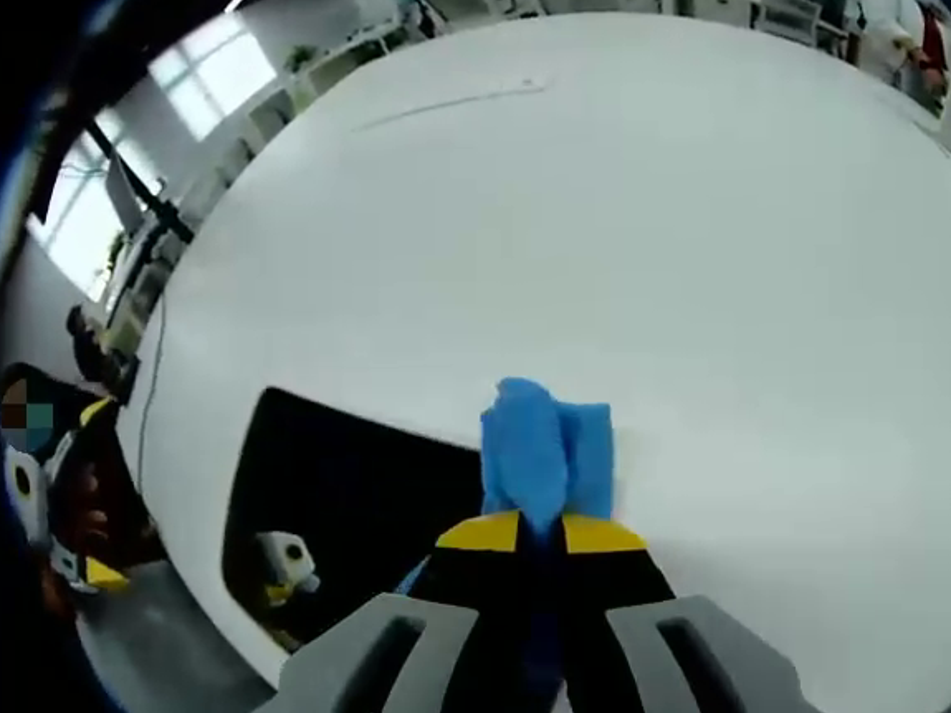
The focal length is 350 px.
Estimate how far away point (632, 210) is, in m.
0.193
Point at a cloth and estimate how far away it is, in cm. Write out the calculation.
Pixel: (546, 447)
Edge pixels: (482, 455), (612, 455)
Size in pixels = 612 - 482 = 130 px
True size ~ 4.4 cm
Depth = focal length * true size / size in pixels = 350 * 4.4 / 130 = 11.8 cm
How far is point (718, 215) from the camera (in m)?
0.179
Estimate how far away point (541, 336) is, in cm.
16.8
